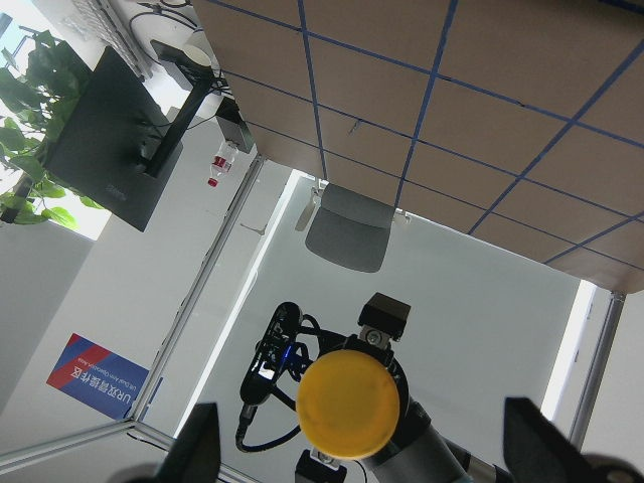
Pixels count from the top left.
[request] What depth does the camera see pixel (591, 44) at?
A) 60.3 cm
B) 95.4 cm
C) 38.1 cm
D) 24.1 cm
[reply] A) 60.3 cm
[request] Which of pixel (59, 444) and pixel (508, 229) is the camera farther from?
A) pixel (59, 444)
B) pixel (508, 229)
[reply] B) pixel (508, 229)
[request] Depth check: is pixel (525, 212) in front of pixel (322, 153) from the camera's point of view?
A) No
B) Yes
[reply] B) Yes
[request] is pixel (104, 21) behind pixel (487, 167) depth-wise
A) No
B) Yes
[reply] B) Yes
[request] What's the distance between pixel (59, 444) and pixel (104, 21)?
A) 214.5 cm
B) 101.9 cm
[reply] B) 101.9 cm
